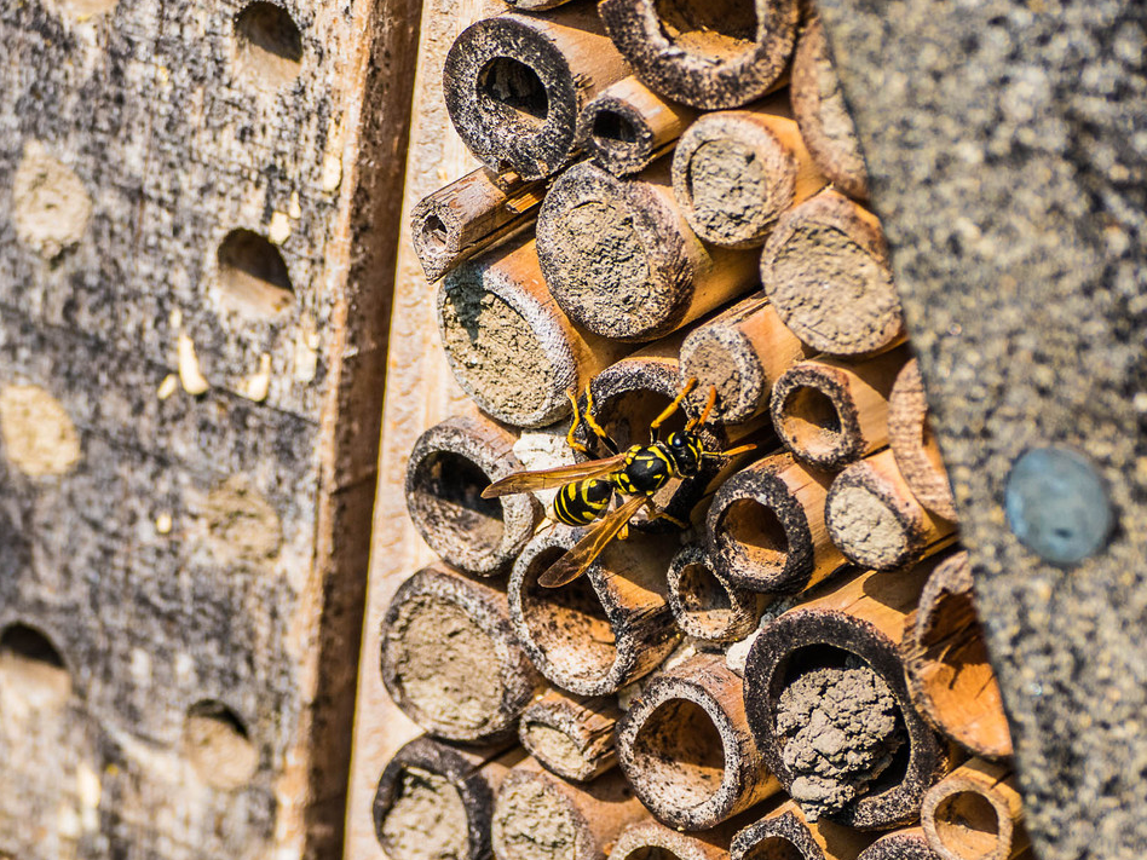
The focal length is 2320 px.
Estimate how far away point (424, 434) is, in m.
0.19
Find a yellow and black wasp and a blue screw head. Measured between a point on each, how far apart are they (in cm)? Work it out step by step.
Yellow and black wasp: at (615, 479), depth ≈ 17.3 cm
Blue screw head: at (1059, 504), depth ≈ 14.1 cm
Gap across the image ≈ 2.8 cm
Depth gap = 17.3 − 14.1 = 3.2 cm
Straight-line distance = √(gap across the image² + depth gap²) = √(2.8² + 3.2²) = 4.3 cm
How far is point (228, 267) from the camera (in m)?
0.20
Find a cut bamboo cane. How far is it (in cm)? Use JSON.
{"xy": [630, 254], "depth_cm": 17.3}
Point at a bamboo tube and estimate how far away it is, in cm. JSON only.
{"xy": [842, 705], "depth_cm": 17.1}
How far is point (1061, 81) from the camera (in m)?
0.14
